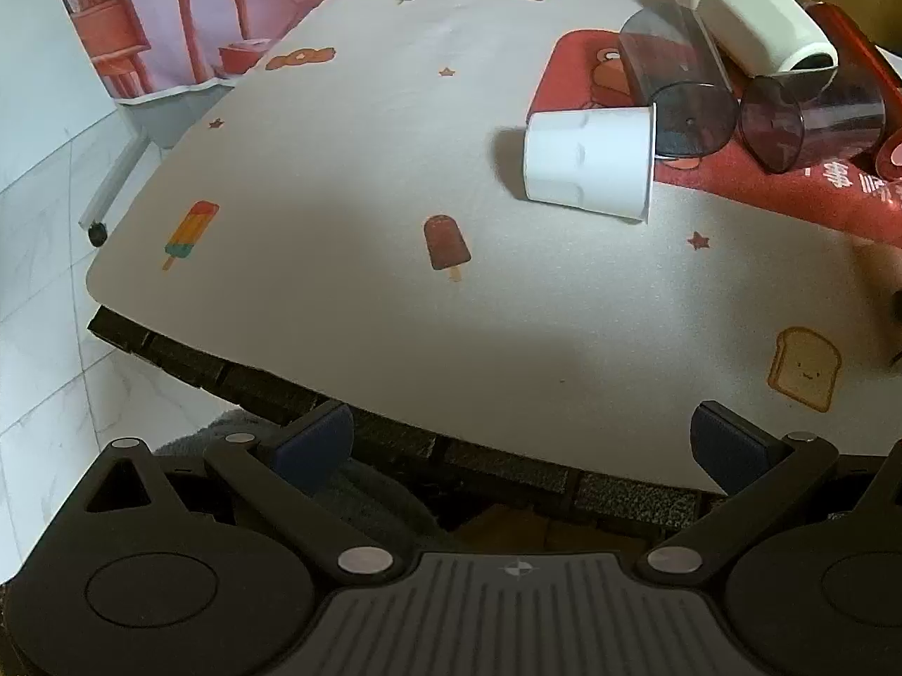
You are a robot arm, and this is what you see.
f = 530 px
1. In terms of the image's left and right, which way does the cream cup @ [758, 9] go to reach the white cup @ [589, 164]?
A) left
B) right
A
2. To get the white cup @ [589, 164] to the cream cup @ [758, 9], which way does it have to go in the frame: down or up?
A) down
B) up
B
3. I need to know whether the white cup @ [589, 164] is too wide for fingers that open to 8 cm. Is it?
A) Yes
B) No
B
